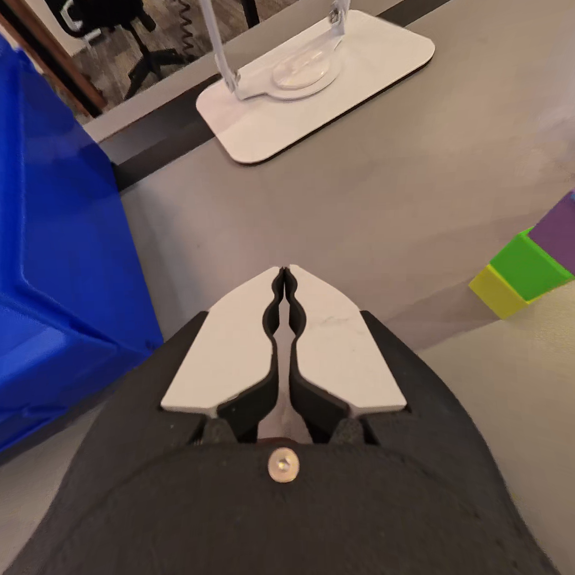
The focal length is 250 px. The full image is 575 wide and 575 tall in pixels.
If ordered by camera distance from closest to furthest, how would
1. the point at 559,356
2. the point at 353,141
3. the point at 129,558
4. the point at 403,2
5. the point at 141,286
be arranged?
the point at 129,558 < the point at 559,356 < the point at 141,286 < the point at 353,141 < the point at 403,2

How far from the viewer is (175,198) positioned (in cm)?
24.9

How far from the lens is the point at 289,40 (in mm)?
316

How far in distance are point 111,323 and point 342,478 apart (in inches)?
5.36

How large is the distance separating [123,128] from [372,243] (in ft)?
1.17

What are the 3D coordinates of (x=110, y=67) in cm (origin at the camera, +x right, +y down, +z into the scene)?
(-159.2, -197.1, 227.4)

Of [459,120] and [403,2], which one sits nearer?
[459,120]

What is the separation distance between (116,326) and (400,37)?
37.3 centimetres

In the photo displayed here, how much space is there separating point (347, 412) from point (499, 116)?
0.867 feet

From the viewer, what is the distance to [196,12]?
2.37 metres

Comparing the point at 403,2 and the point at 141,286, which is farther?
the point at 403,2

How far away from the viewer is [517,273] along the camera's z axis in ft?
0.40

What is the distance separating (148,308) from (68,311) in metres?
0.08

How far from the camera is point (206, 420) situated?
0.198 ft

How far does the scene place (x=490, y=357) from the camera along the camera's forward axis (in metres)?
0.14

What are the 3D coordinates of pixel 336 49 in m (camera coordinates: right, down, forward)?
(0.053, -0.264, 0.284)

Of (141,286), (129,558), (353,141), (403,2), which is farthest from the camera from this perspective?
(403,2)

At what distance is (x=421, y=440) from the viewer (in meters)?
0.06

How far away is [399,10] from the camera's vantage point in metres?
0.29

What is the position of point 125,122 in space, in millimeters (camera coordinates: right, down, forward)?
(-214, -217, 334)

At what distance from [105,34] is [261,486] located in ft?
13.95

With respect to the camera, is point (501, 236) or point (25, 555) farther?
point (501, 236)

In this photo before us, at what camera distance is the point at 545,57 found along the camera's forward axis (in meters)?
0.21
